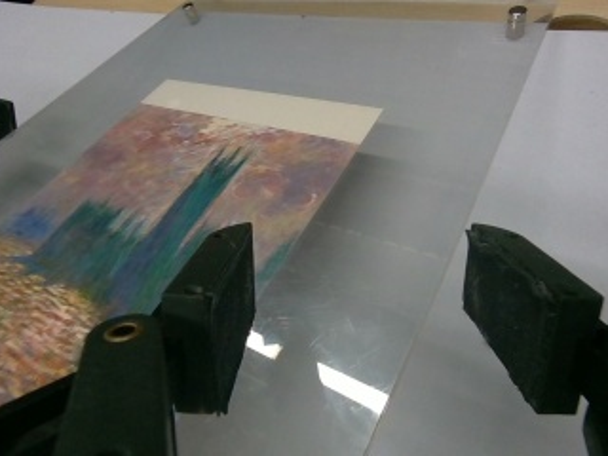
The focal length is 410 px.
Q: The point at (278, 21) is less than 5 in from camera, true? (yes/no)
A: No
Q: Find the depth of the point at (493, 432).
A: 4.9 in
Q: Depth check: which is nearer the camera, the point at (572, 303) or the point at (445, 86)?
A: The point at (572, 303)
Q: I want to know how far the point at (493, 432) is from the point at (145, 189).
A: 6.1 in
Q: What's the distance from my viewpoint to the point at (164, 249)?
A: 5.8 in
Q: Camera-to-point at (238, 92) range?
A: 8.0 in
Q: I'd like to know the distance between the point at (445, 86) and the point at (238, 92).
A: 3.9 in
